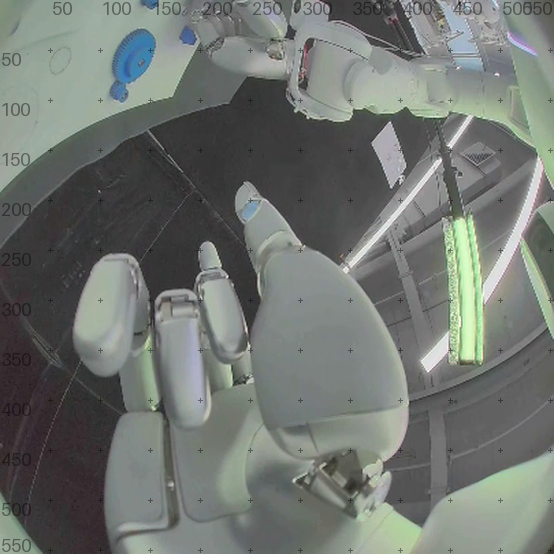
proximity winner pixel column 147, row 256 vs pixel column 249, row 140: Pixel column 147, row 256
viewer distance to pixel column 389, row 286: 2.535 m
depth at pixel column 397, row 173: 1.064 m
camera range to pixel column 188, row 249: 0.763 m
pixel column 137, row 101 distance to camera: 0.189 m
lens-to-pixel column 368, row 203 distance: 1.097 m
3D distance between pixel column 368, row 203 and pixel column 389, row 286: 1.884 m
